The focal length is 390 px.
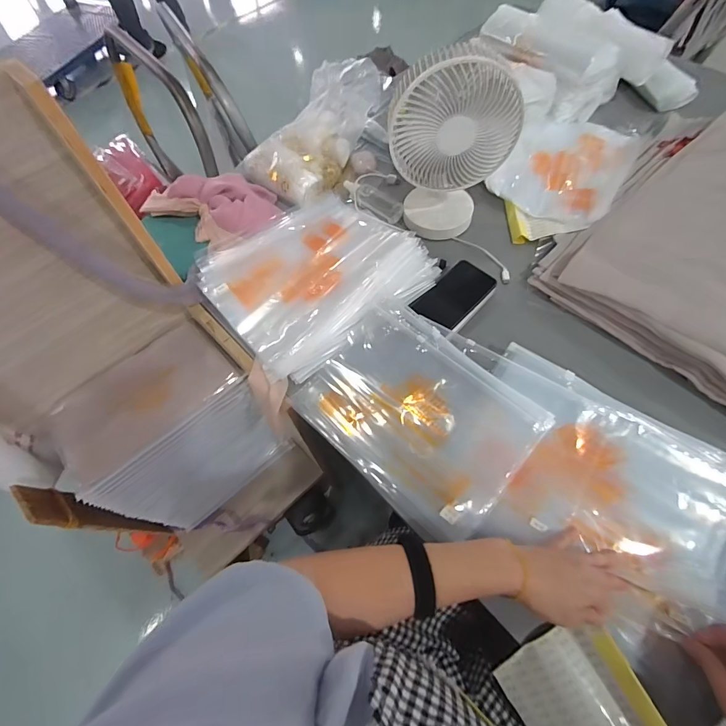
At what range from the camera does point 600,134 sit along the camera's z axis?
787 millimetres

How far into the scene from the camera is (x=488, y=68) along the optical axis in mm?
477

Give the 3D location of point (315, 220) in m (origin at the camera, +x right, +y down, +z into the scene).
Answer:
(-0.086, -0.256, 0.703)

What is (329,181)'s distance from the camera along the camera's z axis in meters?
0.774

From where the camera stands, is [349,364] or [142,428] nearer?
[349,364]

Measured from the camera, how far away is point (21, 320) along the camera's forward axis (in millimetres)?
571

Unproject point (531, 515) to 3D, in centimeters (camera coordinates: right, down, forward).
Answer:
(21.0, 19.0, 48.8)

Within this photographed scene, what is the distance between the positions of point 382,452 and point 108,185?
47.5cm

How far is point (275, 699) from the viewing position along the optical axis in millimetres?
204

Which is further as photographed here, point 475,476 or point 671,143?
point 671,143

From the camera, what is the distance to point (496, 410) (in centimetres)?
53.7

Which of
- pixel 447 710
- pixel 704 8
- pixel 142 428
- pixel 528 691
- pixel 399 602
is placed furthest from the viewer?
pixel 704 8

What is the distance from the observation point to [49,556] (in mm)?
1232

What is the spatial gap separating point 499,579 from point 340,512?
826 millimetres

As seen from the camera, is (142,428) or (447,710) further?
(142,428)

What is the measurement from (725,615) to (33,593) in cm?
166.9

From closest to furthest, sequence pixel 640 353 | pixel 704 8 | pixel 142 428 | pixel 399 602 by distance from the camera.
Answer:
pixel 399 602
pixel 640 353
pixel 142 428
pixel 704 8

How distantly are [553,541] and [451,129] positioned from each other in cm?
55.2

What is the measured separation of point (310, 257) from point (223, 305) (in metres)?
0.167

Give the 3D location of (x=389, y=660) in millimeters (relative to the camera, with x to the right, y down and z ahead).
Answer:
(20, 221, 291)

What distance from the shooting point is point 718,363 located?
511mm

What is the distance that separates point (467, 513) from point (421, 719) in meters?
0.253

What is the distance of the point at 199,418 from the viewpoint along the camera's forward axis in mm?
639
